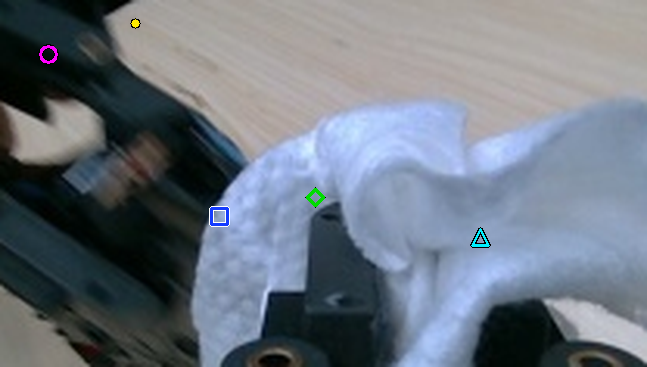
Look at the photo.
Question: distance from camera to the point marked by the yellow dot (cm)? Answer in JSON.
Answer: {"estimate_cm": 49.8}

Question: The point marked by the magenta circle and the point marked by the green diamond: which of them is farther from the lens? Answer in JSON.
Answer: {"estimate": "point marked by the magenta circle"}

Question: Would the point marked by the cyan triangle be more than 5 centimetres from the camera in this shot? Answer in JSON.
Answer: {"estimate": true}

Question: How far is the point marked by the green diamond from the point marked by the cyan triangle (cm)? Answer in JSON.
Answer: {"estimate_cm": 2.5}

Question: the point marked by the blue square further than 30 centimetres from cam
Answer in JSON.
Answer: {"estimate": false}

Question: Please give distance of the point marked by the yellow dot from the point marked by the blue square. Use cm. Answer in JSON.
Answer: {"estimate_cm": 42.4}

